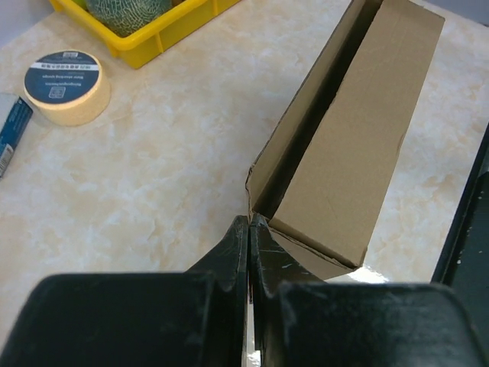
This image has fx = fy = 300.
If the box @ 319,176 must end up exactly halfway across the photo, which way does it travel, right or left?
left
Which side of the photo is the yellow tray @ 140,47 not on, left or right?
right
